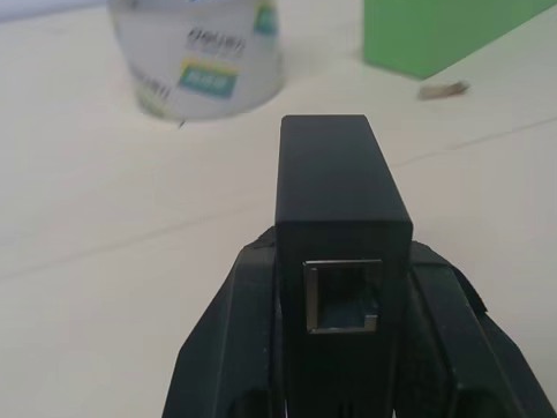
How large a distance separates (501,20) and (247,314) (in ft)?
1.041

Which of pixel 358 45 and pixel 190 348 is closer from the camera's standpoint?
pixel 190 348

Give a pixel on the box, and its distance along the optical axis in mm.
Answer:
[337, 229], 67 mm

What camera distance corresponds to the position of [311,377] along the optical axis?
3.02 inches

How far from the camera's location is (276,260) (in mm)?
72

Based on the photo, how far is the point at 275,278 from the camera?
75 mm

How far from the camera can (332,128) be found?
98 mm

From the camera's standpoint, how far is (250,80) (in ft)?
0.853

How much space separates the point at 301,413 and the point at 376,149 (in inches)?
2.00

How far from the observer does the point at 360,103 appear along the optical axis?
257 mm

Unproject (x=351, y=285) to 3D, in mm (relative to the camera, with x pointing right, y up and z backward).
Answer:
(11, -12, -71)

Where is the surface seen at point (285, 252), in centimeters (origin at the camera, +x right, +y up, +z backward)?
(0.1, -0.7, -6.9)

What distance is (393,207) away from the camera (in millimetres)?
70

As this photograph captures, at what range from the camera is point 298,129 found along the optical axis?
99 mm

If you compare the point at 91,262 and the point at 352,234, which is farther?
the point at 91,262

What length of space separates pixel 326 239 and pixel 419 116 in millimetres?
191

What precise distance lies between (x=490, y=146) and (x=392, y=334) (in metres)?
0.166

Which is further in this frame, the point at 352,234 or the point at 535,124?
the point at 535,124
